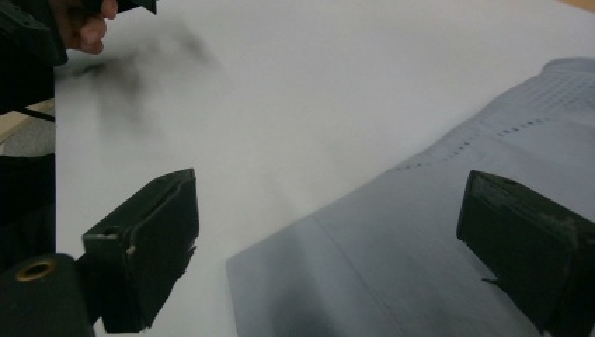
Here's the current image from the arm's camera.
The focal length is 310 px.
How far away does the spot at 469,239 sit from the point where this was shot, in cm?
8.8 cm.

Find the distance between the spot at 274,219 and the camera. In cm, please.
20.2 cm.

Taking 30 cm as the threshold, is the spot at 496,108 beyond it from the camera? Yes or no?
No.

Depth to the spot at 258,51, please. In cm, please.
32.8 cm.

